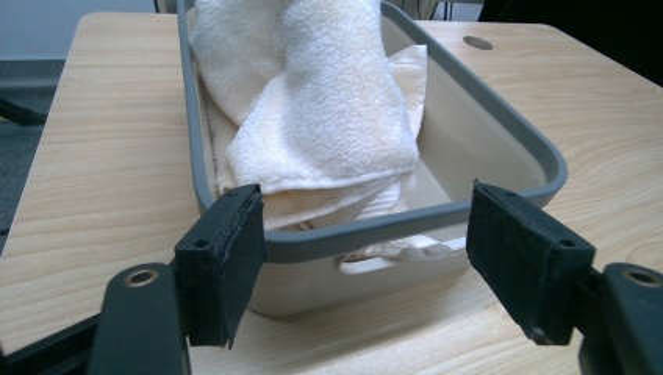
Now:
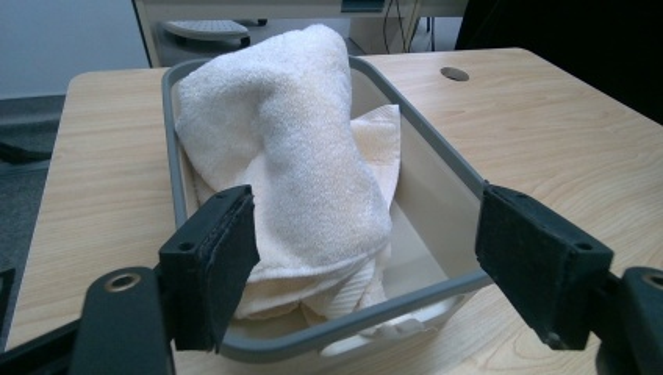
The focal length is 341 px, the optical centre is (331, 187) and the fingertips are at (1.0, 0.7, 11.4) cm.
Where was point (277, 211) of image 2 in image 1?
[298, 122]
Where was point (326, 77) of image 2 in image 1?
out of view
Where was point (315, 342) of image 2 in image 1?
[336, 246]
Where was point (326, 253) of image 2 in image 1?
[350, 164]
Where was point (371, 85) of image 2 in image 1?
[397, 31]
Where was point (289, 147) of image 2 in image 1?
[315, 52]
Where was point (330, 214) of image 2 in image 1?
[357, 122]
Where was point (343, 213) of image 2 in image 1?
[371, 122]
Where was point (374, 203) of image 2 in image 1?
[403, 122]
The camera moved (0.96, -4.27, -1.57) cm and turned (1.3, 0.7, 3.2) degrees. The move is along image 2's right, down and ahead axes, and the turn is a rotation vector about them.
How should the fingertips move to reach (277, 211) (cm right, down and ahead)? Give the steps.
Match in image 1: (298, 122)
Lens distortion: small
With the camera's turn undone = (298, 122) rotated by (-1.3, -0.7, -3.2) degrees = (291, 132)
Parallax in y = 132 - 211 = -79 px
Pixels from centre = 132 - 187 = -55 px
Depth = (focal length * move down - pixels from centre * move ahead) / parallax = (341 * (-4.27) - (-55) * (-1.57)) / (-79) = (-1456.07 - 86.35) / (-79) = -1542.42 / (-79) = 19.5 cm
Right of the camera = (x - centre x) * depth / focal length = (277 - 331) * 19.5 / 341 = -3.1 cm
Down from the camera = (y - centre y) * depth / focal length = (211 - 187) * 19.5 / 341 = 1.4 cm
From the fingertips = (right, down, depth) - fingertips = (-3.1, 1.4, 19.5) - (1.0, 0.7, 11.4) = (-4.1, 0.7, 8.1) cm
Would the fingertips close on that exact spot? no
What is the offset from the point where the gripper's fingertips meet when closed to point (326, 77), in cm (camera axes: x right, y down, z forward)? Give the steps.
Match in image 1: out of view, so can't triangulate
Depth by eye ~ 20.8 cm
Right of the camera = (x - centre x) * depth / focal length = (326 - 331) * 20.8 / 341 = -0.3 cm
Down from the camera = (y - centre y) * depth / focal length = (77 - 187) * 20.8 / 341 = -6.7 cm
From the fingertips = (right, down, depth) - fingertips = (-0.3, -6.7, 20.8) - (1.0, 0.7, 11.4) = (-1.3, -7.4, 9.4) cm
Would the fingertips close on that exact spot? no
